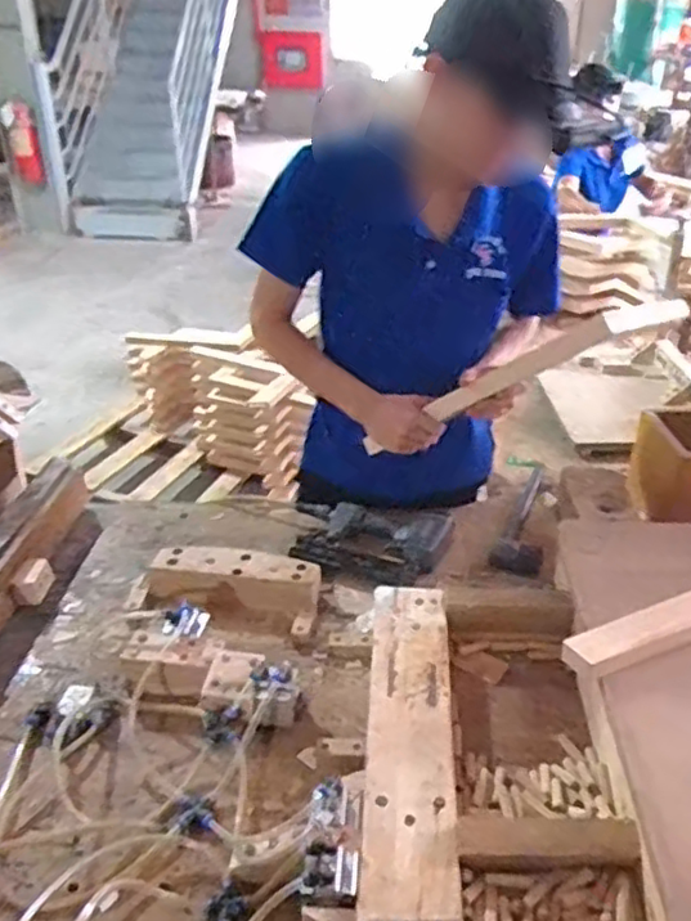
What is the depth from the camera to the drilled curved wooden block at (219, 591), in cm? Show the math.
Edges: (145, 571), (319, 601)
Physical size parallel to the image plane ≈ 26.2 cm
Size in the image = √((319 − 145)² + (601 − 571)²) = 177 px
Focal length ≈ 770 px
Distance = focal length × physical size ÷ size in the image = 770 × 26.2 ÷ 177 = 114.0 cm
